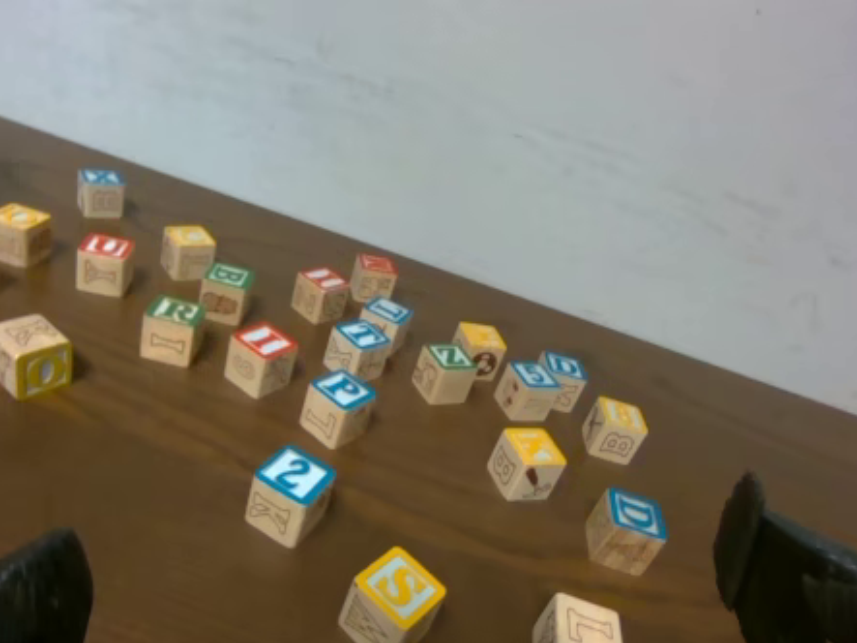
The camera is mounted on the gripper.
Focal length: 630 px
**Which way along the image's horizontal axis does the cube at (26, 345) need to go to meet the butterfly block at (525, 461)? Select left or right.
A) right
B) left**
A

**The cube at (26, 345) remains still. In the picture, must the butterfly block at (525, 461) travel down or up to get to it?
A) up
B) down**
A

